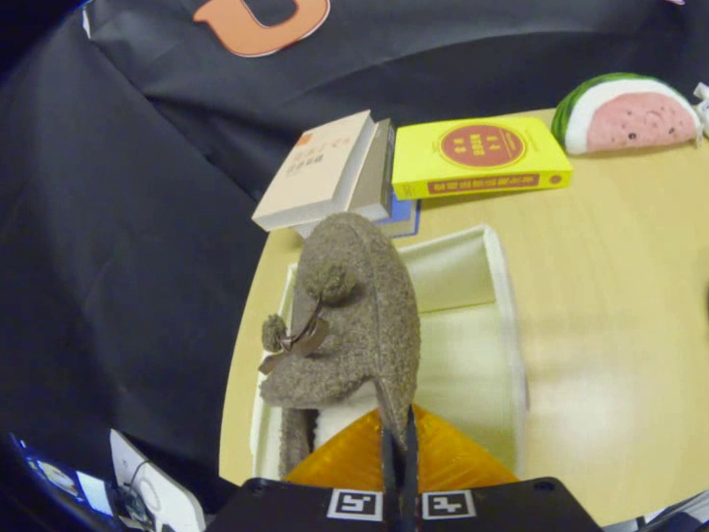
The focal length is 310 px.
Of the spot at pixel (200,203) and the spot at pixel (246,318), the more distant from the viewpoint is the spot at pixel (200,203).
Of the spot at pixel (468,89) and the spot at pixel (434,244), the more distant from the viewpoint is the spot at pixel (468,89).
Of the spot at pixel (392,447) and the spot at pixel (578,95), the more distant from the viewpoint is the spot at pixel (578,95).
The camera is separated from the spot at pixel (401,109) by 666 millimetres.
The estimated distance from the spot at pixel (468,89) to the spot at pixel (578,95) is 313 millimetres.
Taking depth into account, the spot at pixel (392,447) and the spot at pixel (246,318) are 477 millimetres apart.
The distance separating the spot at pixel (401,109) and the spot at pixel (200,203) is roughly 646 millimetres.
